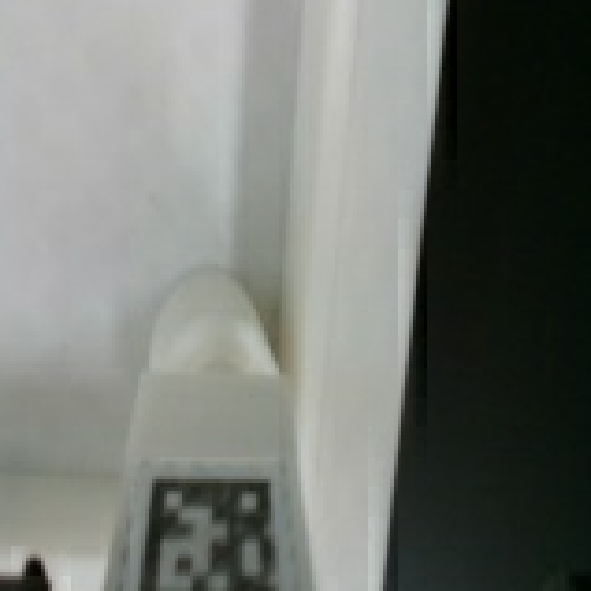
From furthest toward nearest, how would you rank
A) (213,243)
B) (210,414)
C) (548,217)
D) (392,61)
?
(548,217)
(213,243)
(392,61)
(210,414)

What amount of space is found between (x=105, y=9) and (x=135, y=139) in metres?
0.019

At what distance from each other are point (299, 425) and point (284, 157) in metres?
0.042

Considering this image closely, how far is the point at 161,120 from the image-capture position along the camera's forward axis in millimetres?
149

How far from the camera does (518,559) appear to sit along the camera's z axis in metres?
0.200

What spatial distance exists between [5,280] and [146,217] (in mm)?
36

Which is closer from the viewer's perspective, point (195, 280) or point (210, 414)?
point (210, 414)

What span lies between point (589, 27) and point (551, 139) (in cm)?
2.0

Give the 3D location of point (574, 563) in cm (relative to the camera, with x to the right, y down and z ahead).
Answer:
(9.4, 5.1, 20.5)

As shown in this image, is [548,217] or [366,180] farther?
[548,217]

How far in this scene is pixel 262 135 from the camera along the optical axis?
157 millimetres

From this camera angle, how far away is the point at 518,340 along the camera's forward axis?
7.39 inches

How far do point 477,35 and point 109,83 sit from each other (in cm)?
10.1

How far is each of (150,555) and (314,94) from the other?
0.252ft

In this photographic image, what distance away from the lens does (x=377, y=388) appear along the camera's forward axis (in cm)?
14.6

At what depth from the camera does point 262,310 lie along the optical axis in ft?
0.534

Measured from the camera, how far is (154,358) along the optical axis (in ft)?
0.479

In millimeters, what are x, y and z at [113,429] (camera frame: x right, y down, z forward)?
(-49, 20, 156)

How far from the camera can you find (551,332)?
190mm

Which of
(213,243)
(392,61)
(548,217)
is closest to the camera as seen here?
(392,61)

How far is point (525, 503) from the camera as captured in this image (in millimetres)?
197

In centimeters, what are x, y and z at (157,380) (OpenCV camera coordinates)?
(-2.8, 1.0, 11.6)

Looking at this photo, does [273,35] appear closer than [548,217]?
Yes
